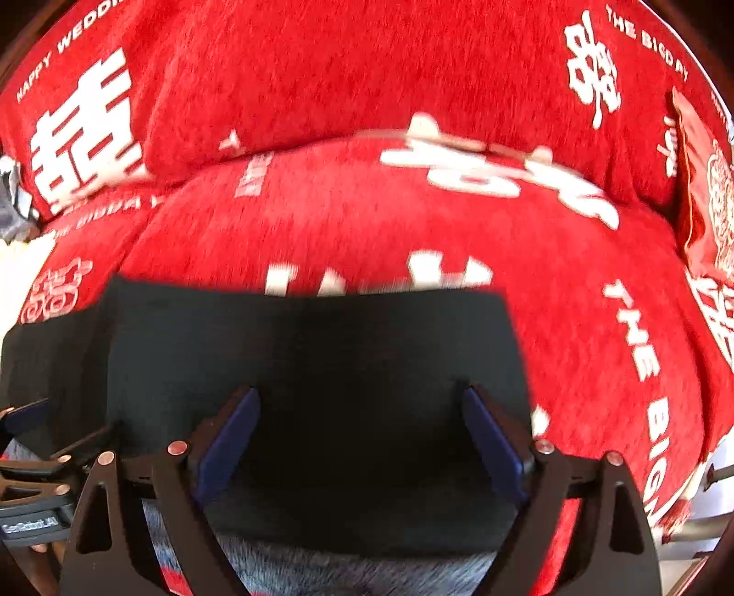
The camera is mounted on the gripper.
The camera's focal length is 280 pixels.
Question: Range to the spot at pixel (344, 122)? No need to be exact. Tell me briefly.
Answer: Roughly 300 millimeters from the viewpoint.

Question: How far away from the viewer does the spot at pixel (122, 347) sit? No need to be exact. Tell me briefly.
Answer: Close to 145 millimeters.

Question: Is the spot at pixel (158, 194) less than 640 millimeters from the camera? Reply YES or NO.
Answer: YES

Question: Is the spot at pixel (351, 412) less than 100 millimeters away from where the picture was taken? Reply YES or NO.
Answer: NO

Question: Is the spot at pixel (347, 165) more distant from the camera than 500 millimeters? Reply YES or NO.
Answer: NO

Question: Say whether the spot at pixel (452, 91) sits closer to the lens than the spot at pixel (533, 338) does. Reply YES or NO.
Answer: NO

